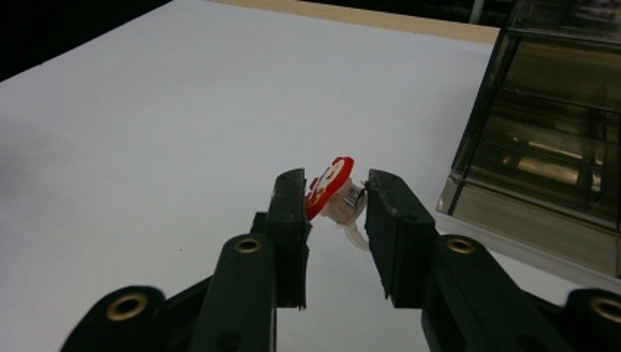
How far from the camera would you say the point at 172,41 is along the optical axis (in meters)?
0.425

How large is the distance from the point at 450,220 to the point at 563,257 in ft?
0.204

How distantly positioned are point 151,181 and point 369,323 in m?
0.192

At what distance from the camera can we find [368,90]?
1.017 ft

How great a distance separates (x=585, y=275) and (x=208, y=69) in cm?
37.4

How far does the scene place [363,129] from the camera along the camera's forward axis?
10.64 inches

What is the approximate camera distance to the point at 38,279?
7.86 inches

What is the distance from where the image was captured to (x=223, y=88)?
334 mm

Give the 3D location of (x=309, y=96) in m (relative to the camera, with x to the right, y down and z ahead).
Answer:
(0.001, -0.079, 0.312)

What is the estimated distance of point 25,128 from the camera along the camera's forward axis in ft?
1.028

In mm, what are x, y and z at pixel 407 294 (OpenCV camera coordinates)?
(24, 28, 75)

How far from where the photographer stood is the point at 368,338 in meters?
0.162

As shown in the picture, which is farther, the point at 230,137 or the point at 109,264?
the point at 230,137

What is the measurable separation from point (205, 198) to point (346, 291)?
121mm

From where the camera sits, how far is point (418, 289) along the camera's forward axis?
7.5 centimetres

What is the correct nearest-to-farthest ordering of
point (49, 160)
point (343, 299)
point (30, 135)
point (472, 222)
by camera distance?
point (343, 299) → point (472, 222) → point (49, 160) → point (30, 135)

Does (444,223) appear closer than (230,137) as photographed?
Yes

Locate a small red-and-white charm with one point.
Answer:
(333, 185)
